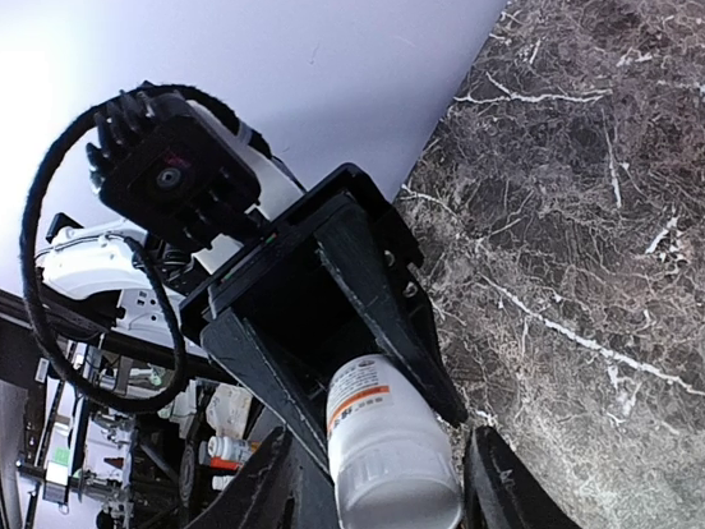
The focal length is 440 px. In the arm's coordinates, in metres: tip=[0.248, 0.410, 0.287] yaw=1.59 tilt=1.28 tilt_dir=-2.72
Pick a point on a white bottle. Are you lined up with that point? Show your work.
White bottle: pixel (390, 449)
Going straight down, the gripper lands at: (384, 448)
Gap right in the image ≈ 0.003 m
Gap up in the image ≈ -0.001 m
Image right, in the arm's axes = (cos(yaw), sin(yaw)) = (cos(1.59), sin(1.59)) = (-0.019, 1.000)
Image up, in the arm's axes = (-sin(yaw), cos(yaw)) = (-1.000, -0.019)
Move = gap right * image right + gap up * image up = 0.003 * (-0.019, 1.000) + (-0.001) * (-1.000, -0.019) = (0.001, 0.003) m
Goal = tip + move = (0.248, 0.410) + (0.001, 0.003) = (0.249, 0.413) m
Length of the move = sqrt(0.001^2 + 0.003^2) = 0.003 m
Lined up (within 0.02 m)? 0.003 < 0.02, so yes
